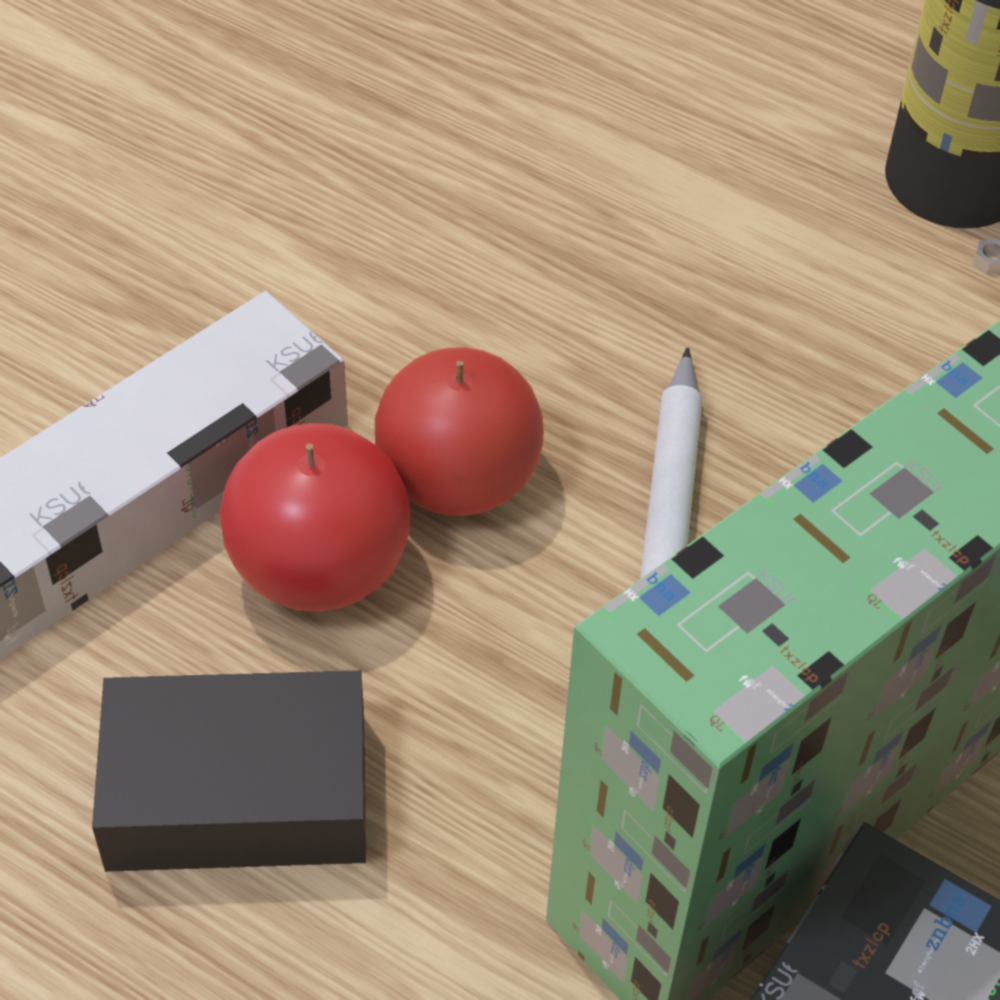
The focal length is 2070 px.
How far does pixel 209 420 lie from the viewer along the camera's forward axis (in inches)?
29.27

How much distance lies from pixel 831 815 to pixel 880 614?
0.101 metres

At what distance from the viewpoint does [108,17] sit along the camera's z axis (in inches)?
36.55

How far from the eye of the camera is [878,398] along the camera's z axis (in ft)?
2.651

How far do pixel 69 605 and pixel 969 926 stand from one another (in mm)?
331

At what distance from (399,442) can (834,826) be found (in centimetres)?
21.2

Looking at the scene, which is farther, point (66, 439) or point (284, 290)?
point (284, 290)

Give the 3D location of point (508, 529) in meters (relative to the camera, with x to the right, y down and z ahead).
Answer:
(0.003, 0.011, 0.767)

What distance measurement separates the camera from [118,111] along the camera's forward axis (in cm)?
89.3

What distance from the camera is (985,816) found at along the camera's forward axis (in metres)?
0.701

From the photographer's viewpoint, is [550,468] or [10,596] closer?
[10,596]

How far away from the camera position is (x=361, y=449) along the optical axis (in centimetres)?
71.6

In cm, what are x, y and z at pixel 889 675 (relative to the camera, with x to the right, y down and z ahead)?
(10.5, 4.7, 55.8)

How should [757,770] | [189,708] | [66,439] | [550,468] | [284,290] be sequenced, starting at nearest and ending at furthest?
1. [757,770]
2. [189,708]
3. [66,439]
4. [550,468]
5. [284,290]

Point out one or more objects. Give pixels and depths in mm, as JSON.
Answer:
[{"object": "block", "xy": [231, 771], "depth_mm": 669}, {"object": "nut", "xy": [985, 261], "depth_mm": 844}]

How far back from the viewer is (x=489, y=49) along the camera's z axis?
922mm

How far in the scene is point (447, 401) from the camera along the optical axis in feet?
2.395

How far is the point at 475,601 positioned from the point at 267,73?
29.2 centimetres
